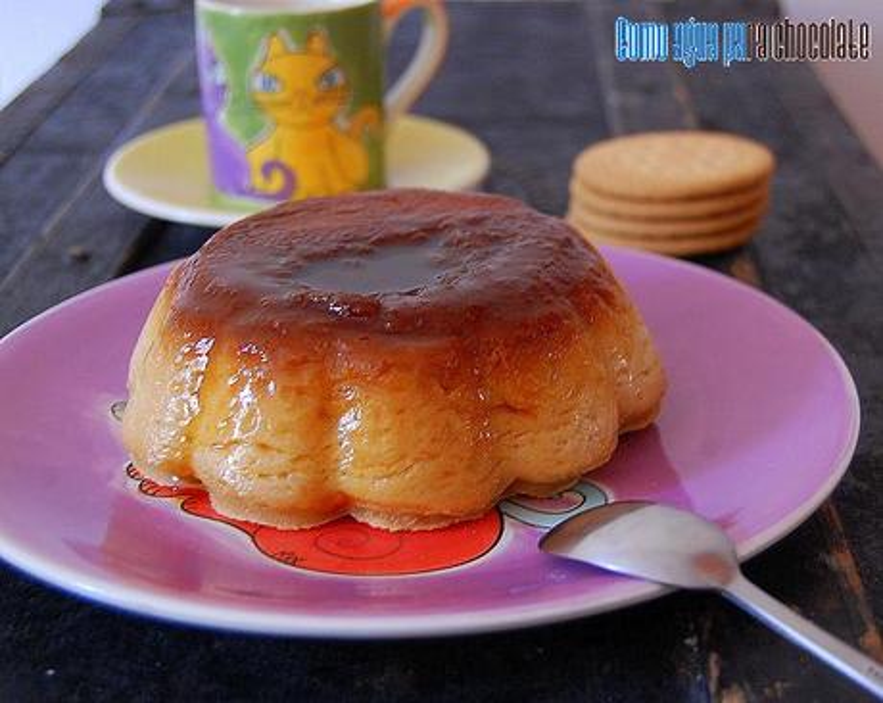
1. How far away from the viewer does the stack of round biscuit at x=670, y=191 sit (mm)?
650 millimeters.
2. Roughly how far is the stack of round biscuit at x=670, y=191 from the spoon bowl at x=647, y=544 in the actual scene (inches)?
8.8 inches.
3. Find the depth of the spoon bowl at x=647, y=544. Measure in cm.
44.9 centimeters.
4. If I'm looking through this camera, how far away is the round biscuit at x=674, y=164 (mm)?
682 millimeters.
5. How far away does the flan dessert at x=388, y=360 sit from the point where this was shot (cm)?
47.2 centimeters.
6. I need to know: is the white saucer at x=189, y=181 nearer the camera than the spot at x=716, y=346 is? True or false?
False.
